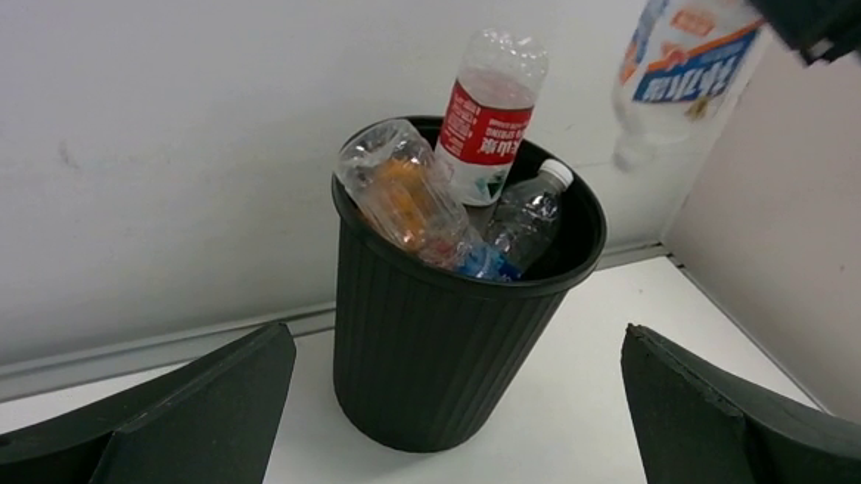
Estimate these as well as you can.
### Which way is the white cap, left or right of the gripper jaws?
right

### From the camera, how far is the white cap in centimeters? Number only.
53.7

